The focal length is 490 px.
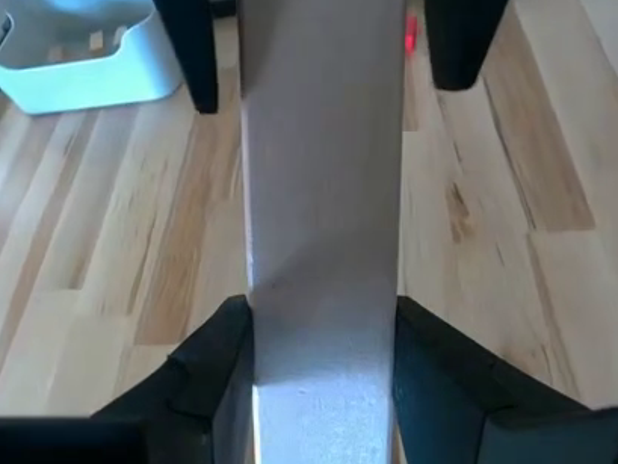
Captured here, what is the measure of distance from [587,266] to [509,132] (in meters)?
0.12

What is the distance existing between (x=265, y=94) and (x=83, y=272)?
327 mm

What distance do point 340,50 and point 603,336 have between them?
0.27m

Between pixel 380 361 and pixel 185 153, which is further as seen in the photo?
pixel 185 153

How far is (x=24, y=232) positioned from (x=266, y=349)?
1.253 ft

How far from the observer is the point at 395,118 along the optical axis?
0.09 m

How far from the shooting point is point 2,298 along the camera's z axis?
36.2cm

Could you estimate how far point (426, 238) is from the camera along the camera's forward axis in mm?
338

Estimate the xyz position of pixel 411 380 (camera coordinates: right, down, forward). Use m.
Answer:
(0.018, 0.026, 0.085)

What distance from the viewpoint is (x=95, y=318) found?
0.34 metres

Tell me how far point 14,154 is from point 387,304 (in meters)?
0.48

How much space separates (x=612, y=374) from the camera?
0.894ft

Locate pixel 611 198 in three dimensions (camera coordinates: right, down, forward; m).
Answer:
(0.198, -0.022, 0.334)

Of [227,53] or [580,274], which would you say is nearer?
[580,274]

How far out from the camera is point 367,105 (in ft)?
0.29

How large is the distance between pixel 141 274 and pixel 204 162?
11.4 centimetres

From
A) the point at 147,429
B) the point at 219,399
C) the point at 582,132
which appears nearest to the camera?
the point at 147,429

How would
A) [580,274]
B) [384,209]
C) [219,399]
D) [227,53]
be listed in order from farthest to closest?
[227,53] → [580,274] → [384,209] → [219,399]

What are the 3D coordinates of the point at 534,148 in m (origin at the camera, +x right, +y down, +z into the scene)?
(0.163, -0.061, 0.368)

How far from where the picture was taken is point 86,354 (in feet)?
1.06

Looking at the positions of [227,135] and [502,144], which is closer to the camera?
[502,144]

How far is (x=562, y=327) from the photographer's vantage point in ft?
0.95

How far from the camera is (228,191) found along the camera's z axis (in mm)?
390
